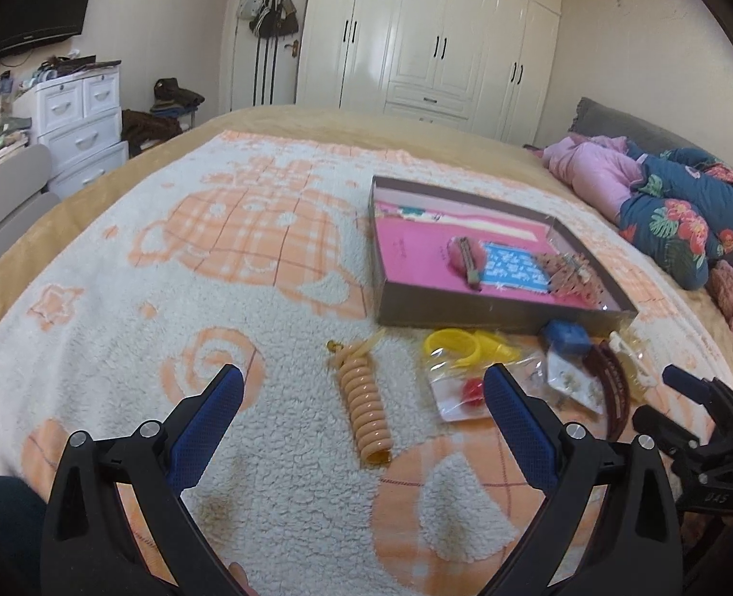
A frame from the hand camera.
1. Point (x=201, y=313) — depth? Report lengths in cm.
18.7 centimetres
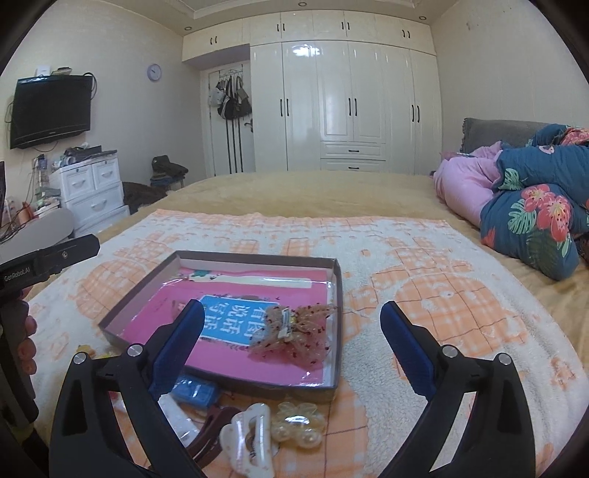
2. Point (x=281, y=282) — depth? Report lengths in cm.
36.6 centimetres
